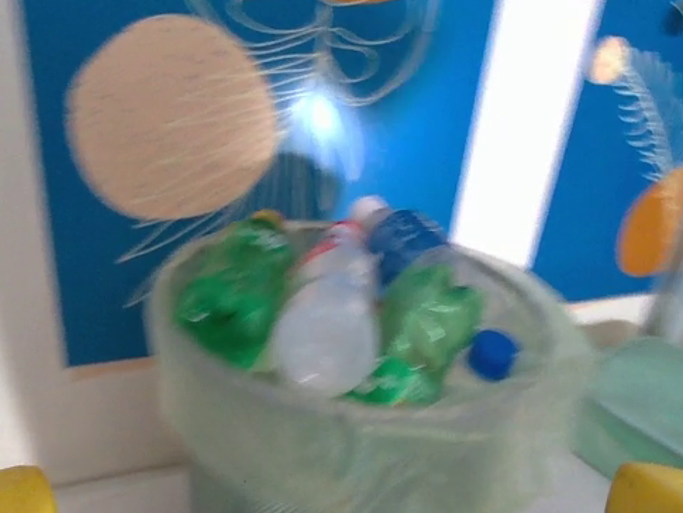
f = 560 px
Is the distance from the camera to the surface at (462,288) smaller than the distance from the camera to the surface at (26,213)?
Yes.
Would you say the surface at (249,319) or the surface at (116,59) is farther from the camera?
surface at (116,59)
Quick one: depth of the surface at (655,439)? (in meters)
0.578
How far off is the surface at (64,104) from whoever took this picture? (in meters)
0.429
